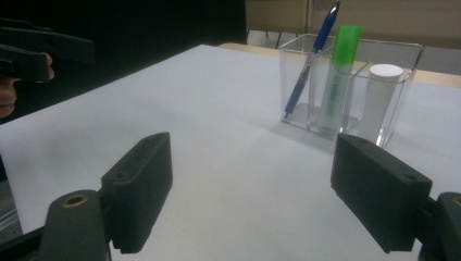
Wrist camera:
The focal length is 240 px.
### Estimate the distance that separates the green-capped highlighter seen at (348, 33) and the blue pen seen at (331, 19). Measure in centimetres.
about 2.6cm

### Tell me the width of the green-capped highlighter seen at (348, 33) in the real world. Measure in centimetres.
about 2.0cm

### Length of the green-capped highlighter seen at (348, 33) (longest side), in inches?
about 4.8in

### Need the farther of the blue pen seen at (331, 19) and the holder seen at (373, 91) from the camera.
the blue pen

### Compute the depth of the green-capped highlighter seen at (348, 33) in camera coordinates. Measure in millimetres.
about 253mm

